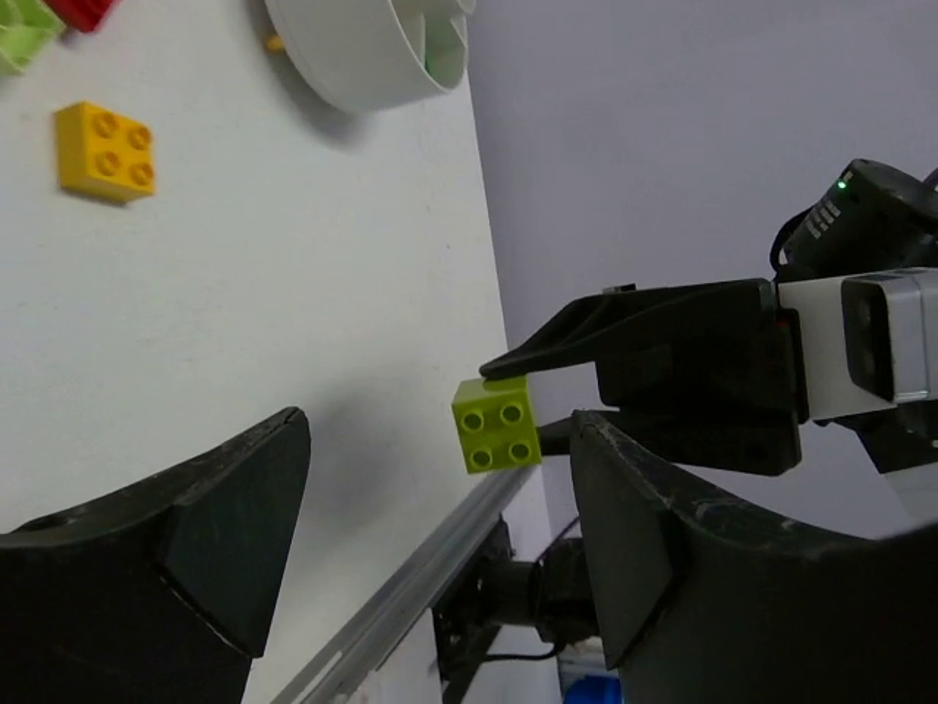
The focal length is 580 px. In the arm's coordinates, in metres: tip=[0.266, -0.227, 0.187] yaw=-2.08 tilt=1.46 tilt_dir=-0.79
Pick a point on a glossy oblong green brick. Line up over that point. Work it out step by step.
Glossy oblong green brick: at (31, 25)
Spot straight below the gripper: (12, 467)
Offset right in the picture ≈ -0.053 m (measured in the arm's xy plane; from this camera angle, the point appears right of the landing spot)
Offset up in the picture ≈ 0.152 m
Picture right, in the arm's axes = (cos(yaw), sin(yaw)) = (cos(-2.08), sin(-2.08)) = (-0.487, -0.873)
Picture up, in the arm's axes = (-sin(yaw), cos(yaw)) = (0.873, -0.487)
Move = offset right × picture right + offset up × picture up = -0.053 × (-0.487, -0.873) + 0.152 × (0.873, -0.487) = (0.159, -0.028) m
Goal = tip + move = (0.266, -0.227) + (0.159, -0.028) = (0.425, -0.255) m
Distance to move = √(0.159² + (-0.028)²) = 0.161 m
Lined up to begin with (within 0.02 m)? 0.161 ≥ 0.02, so no
